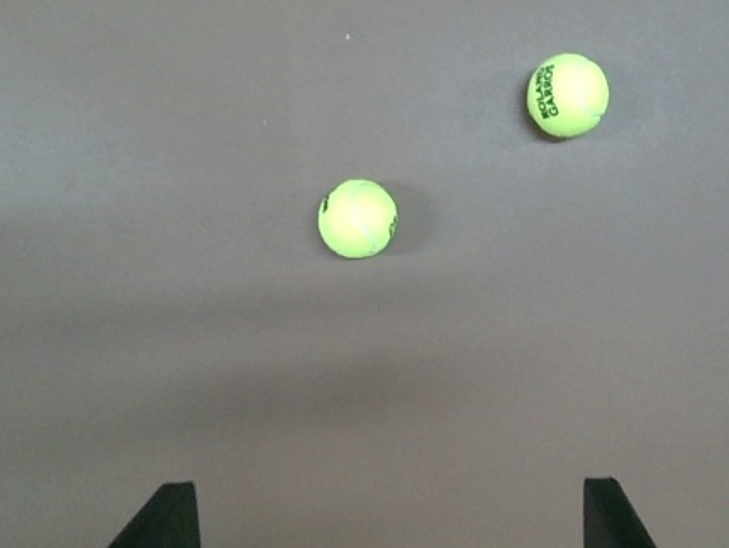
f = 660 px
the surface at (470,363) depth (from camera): 61.3cm
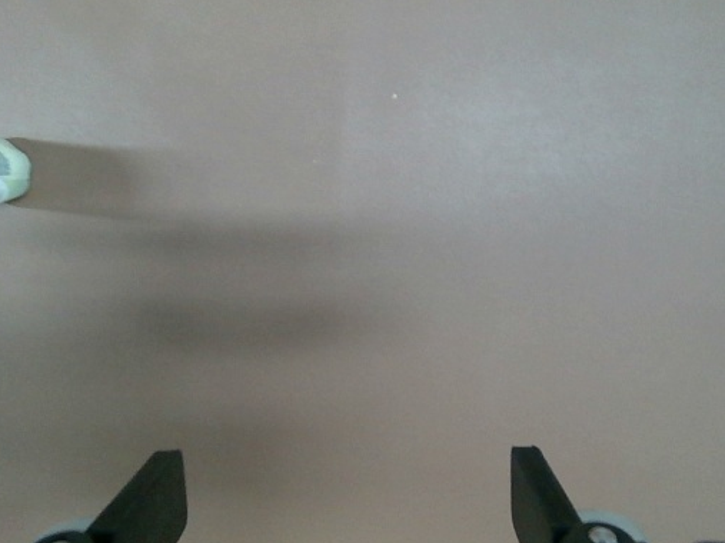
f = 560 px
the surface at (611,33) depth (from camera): 54.1cm
